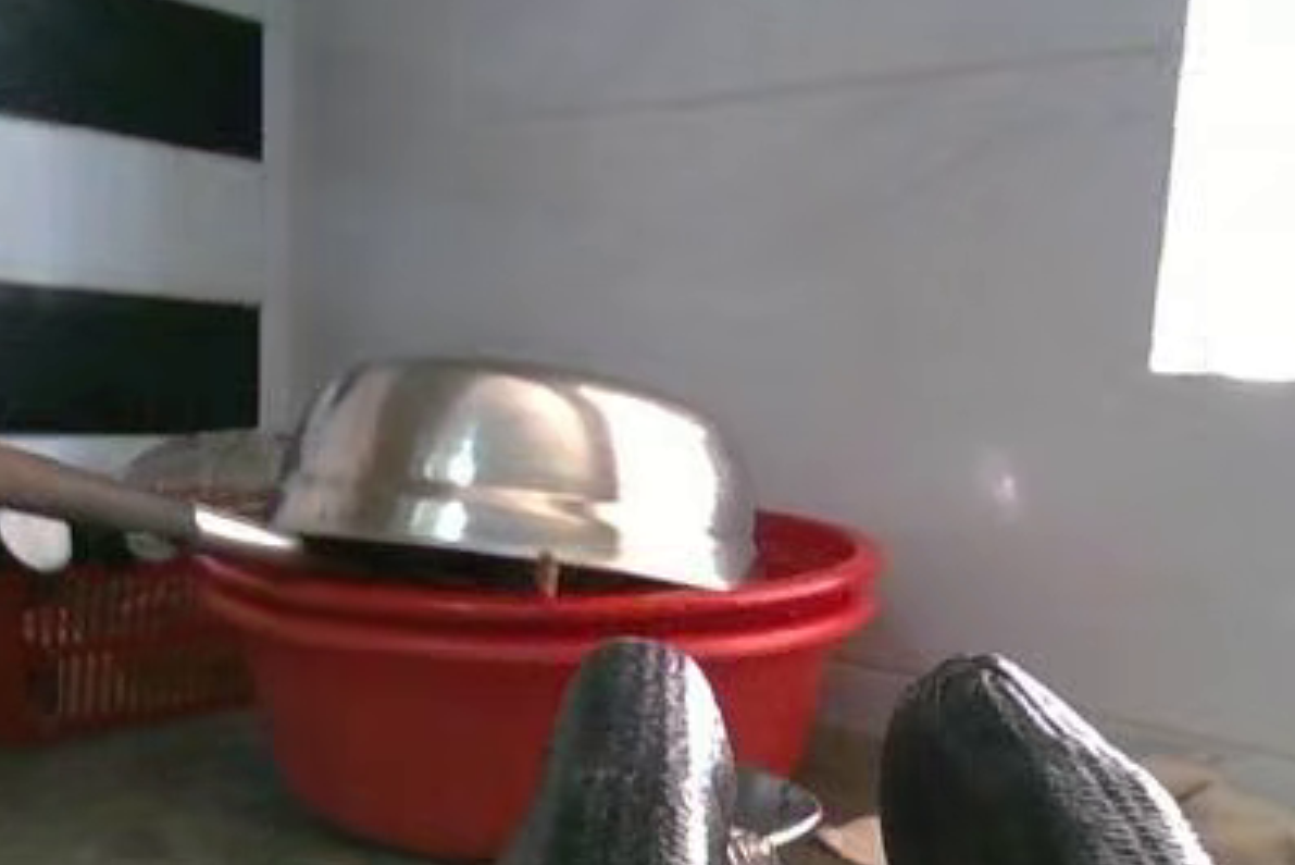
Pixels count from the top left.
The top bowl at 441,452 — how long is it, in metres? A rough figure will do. 0.18 meters.
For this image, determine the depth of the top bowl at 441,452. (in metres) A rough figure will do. 0.49 meters.
